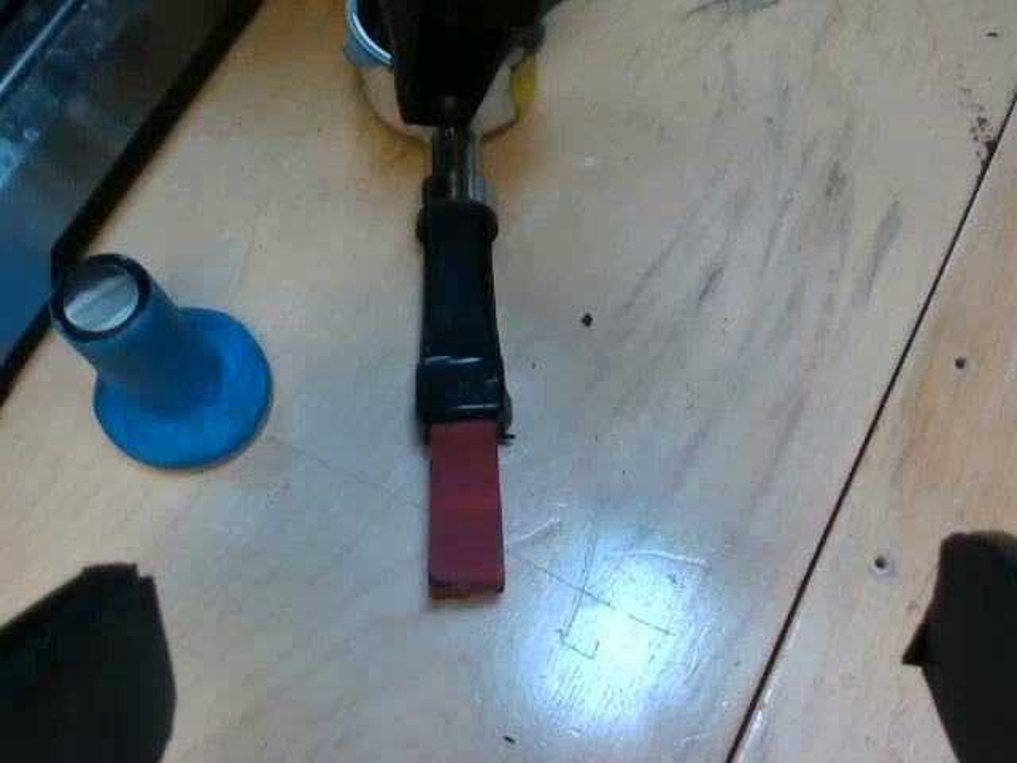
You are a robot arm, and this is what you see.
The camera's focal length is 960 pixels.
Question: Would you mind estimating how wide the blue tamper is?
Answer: Close to 4.6 cm.

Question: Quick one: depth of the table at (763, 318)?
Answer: Maybe 30.9 cm.

